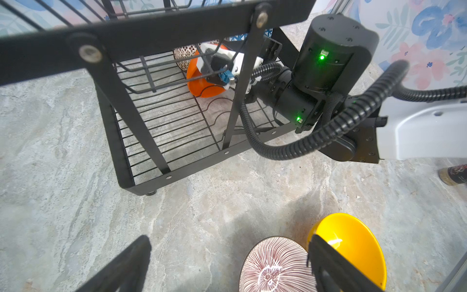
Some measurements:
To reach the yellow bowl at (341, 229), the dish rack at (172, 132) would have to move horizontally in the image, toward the right.
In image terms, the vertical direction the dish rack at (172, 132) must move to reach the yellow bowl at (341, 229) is down.
